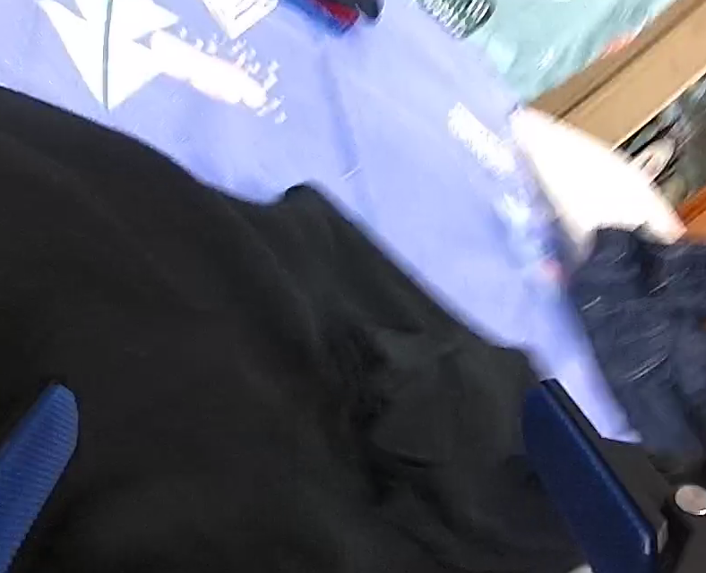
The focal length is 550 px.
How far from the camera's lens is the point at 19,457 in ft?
0.257

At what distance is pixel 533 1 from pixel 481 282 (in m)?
0.631

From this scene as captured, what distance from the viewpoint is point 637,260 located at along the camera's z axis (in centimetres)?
70.4

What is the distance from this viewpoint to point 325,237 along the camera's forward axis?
0.280 metres

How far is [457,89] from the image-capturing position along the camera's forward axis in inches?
28.80

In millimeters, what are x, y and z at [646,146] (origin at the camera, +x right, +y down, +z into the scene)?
(928, -409, 1513)

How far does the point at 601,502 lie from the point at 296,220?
210 mm

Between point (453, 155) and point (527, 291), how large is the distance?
17.7 centimetres

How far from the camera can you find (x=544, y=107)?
1147 millimetres

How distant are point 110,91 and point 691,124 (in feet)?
7.340

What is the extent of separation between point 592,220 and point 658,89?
535mm

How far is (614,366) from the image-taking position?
67.8 centimetres

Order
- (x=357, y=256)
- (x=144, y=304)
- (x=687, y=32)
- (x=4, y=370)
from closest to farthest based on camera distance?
(x=4, y=370) → (x=144, y=304) → (x=357, y=256) → (x=687, y=32)

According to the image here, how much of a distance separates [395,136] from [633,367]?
1.498 ft

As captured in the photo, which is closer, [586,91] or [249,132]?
[249,132]

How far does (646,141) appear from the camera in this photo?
4.914ft

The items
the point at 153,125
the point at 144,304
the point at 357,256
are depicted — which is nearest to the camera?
the point at 144,304

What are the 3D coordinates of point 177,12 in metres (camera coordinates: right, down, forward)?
(-0.112, -0.177, 0.313)

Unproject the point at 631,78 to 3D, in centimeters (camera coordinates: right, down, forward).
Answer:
(64.7, -45.2, 108.1)

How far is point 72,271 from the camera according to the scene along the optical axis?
13.3cm

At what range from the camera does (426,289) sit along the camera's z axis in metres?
0.327

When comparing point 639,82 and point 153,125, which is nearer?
point 153,125

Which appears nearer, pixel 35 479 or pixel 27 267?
pixel 35 479
